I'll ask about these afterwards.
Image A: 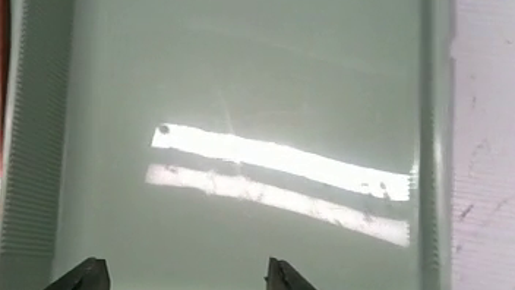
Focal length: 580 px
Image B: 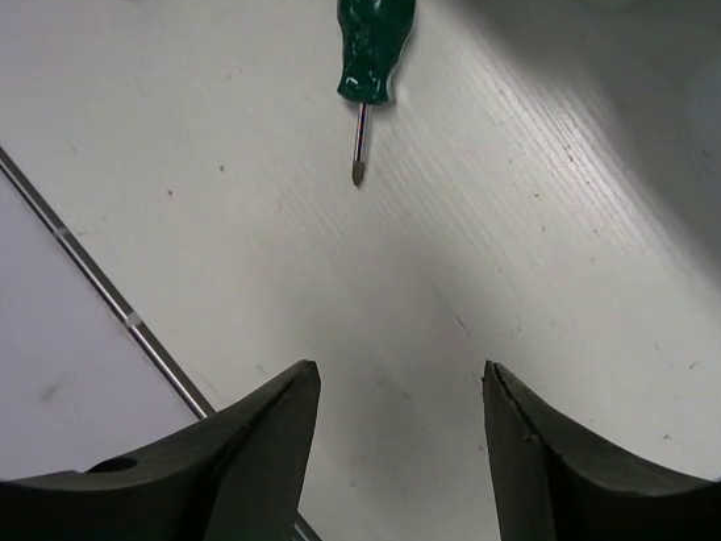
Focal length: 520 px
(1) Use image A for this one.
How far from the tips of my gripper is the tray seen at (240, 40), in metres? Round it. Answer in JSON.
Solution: {"value_m": 0.14}
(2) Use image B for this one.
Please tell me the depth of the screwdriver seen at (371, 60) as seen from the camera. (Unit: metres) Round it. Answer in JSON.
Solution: {"value_m": 0.22}
